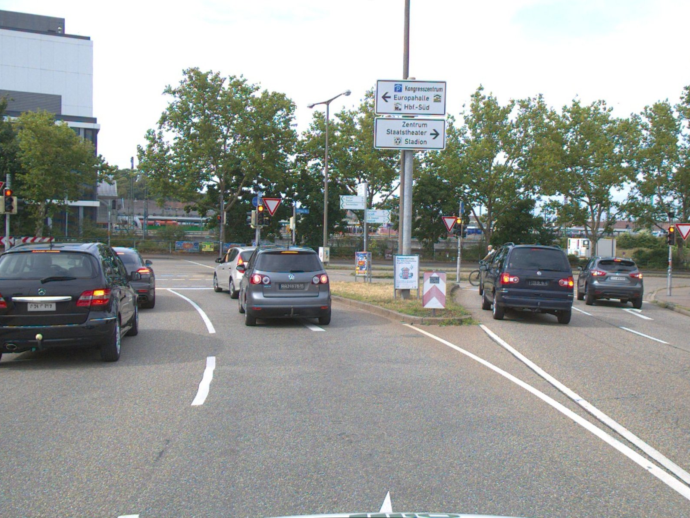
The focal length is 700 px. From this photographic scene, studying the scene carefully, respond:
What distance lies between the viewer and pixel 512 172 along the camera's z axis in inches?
2305

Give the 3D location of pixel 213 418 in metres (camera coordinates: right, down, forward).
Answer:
(-1.21, 1.40, 6.45)

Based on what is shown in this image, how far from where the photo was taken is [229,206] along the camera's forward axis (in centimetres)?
5359

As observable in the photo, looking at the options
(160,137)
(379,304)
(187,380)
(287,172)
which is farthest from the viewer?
(287,172)

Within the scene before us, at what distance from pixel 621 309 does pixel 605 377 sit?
13981 mm

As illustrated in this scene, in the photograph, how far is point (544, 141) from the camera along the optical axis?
188ft

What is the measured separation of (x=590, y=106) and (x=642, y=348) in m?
56.3

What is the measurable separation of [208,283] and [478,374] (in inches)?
814

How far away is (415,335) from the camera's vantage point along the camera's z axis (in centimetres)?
1281

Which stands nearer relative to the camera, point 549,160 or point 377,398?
point 377,398

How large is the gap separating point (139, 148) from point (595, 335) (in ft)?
140

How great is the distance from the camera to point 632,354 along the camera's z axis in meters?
11.5

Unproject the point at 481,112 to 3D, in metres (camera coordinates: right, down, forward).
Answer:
(11.66, -11.92, 59.33)

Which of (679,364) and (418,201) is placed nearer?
(679,364)

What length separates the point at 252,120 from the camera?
4931 centimetres

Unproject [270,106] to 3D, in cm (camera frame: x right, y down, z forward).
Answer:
(-517, -1011, 4877)

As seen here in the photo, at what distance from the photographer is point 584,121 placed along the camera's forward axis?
65.9 m

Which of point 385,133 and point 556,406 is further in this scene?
point 385,133

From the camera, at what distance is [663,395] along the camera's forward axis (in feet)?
25.6

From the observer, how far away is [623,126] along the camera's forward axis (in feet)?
218

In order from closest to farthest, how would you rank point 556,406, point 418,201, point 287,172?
point 556,406 < point 287,172 < point 418,201

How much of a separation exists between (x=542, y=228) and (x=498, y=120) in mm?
11759

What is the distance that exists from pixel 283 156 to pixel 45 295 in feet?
147
